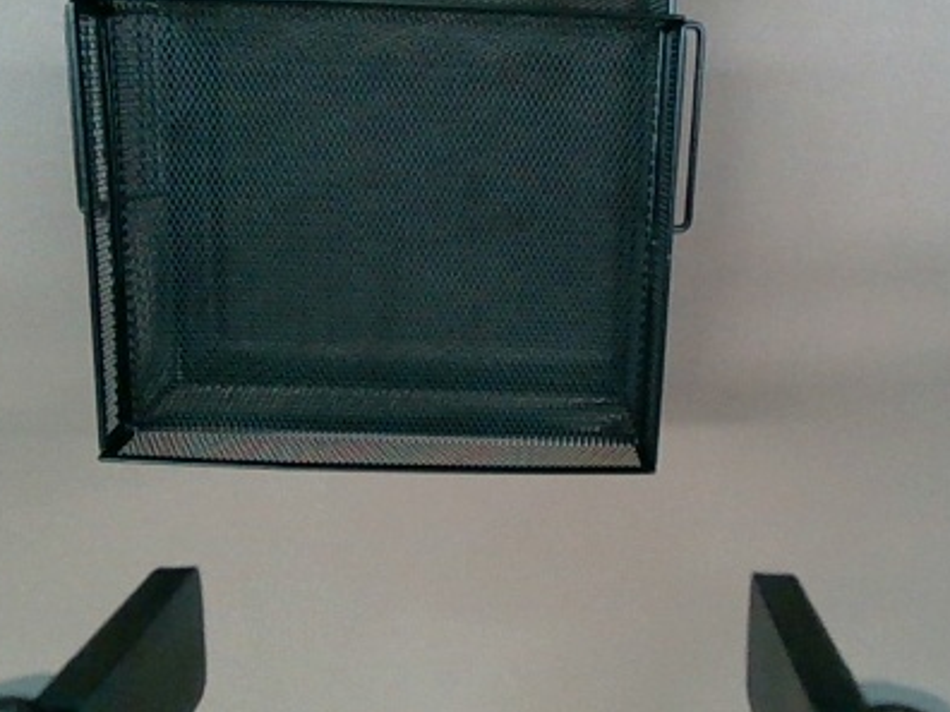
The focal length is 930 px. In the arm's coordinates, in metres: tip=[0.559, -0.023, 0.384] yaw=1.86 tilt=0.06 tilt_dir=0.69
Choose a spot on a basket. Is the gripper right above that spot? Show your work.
Basket: pixel (382, 61)
Going straight down, the gripper lands at: (505, 251)
Offset right in the picture ~ -0.066 m
Offset up in the picture ~ 0.108 m
Picture right, in the arm's axes = (cos(yaw), sin(yaw)) = (cos(1.86), sin(1.86)) = (-0.285, 0.958)
Picture up, in the arm's axes = (-sin(yaw), cos(yaw)) = (-0.958, -0.285)
Move = offset right * picture right + offset up * picture up = -0.066 * (-0.285, 0.958) + 0.108 * (-0.958, -0.285) = (-0.085, -0.094) m
Goal = tip + move = (0.559, -0.023) + (-0.085, -0.094) = (0.474, -0.117) m
Distance to move = sqrt((-0.085)**2 + (-0.094)**2) = 0.127 m
Lined up (within 0.02 m)? 0.127 >= 0.02, so no
